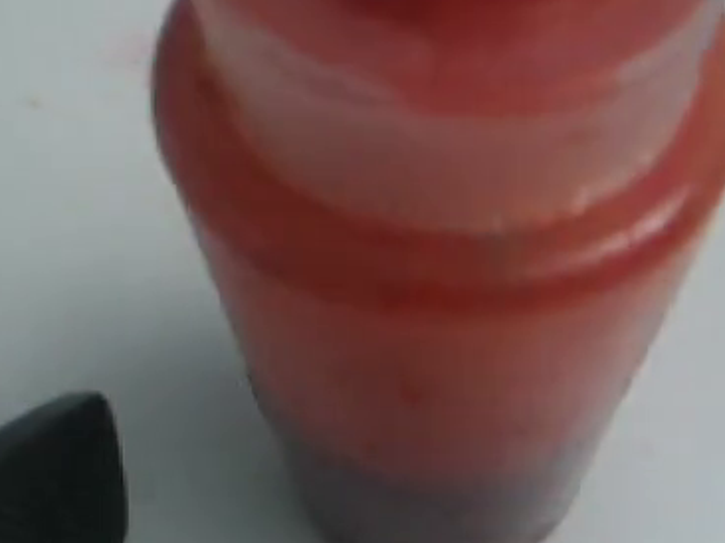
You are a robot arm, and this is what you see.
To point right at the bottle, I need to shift 0.3 inches to the left and 2.2 inches up.
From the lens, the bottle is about 3.5 inches away.
